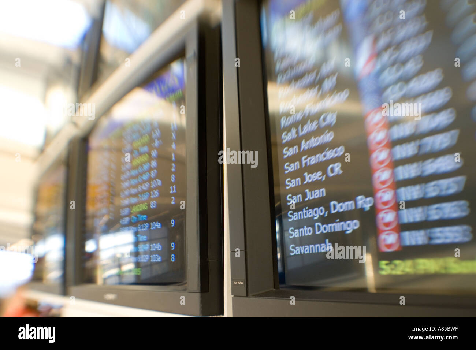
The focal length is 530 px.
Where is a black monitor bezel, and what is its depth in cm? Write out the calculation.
Pixel: (196, 184)
Endpoints: (158, 310), (199, 17)
Size in pixels = sqrt((199 - 158)**2 + (310 - 17)**2) = 296 px
Actual size ~ 61.1 cm
Depth = focal length * actual size / size in pixels = 530 * 61.1 / 296 = 109.4 cm
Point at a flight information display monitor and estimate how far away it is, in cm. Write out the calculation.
Pixel: (138, 187)
Endpoints: (125, 282), (159, 71)
Size in pixels = sqrt((159 - 125)**2 + (282 - 71)**2) = 214 px
Actual size ~ 51.8 cm
Depth = focal length * actual size / size in pixels = 530 * 51.8 / 214 = 128.3 cm
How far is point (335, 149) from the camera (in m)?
0.893
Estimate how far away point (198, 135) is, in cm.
107.7
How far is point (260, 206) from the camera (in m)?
0.980
